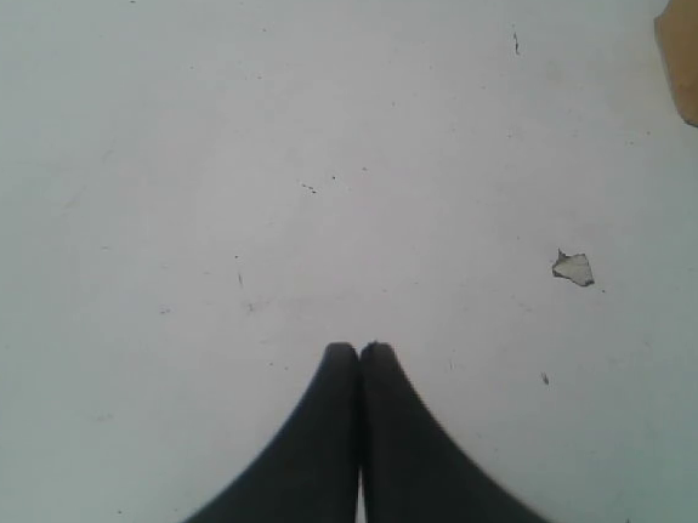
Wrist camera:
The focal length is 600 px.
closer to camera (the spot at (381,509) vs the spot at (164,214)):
The spot at (381,509).
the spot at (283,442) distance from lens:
8.2 cm.
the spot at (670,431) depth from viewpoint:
24.7 cm.
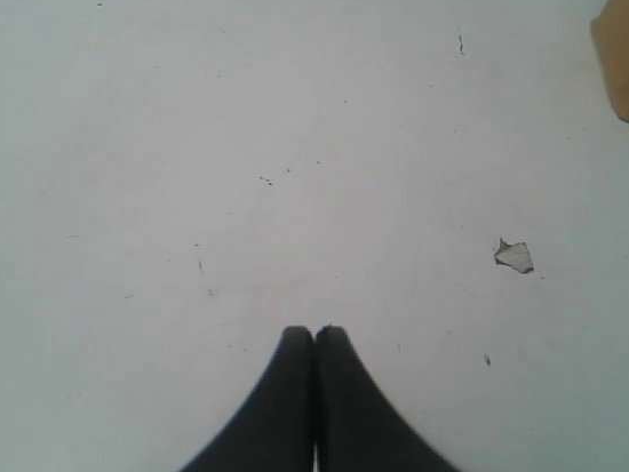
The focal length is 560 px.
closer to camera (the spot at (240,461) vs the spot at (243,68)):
The spot at (240,461).
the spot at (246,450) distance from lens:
7.3 cm.
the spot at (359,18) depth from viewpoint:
43.6 cm.
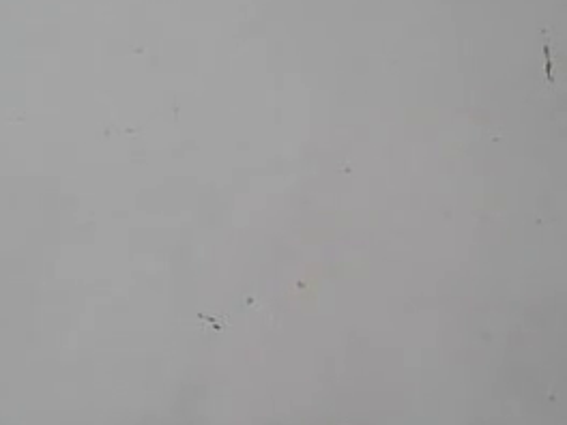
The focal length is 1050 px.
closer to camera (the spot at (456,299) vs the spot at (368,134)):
The spot at (456,299).
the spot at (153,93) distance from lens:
41.8 cm.
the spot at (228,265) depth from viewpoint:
35.4 cm.
